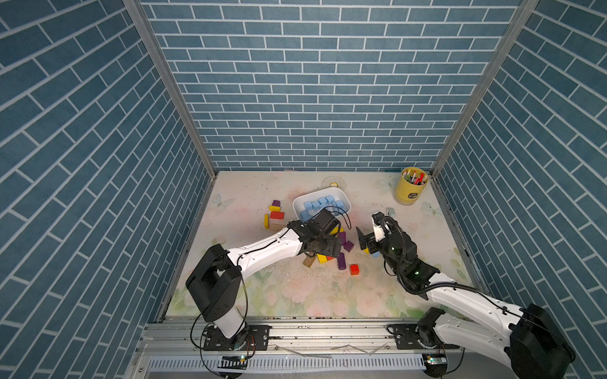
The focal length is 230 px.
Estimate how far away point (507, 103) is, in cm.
81.0
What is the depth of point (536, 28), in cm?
70.2
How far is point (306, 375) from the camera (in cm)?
69.2
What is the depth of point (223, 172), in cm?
124.1
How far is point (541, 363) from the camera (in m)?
0.405
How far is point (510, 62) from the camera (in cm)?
80.0
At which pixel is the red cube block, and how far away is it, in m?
(354, 268), 0.881 m
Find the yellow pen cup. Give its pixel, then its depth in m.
(413, 180), 1.068 m
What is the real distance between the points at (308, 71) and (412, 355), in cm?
102.9
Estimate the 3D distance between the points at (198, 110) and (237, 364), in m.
0.965
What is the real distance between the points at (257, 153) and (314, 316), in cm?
78.9
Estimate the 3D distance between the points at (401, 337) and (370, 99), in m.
0.876
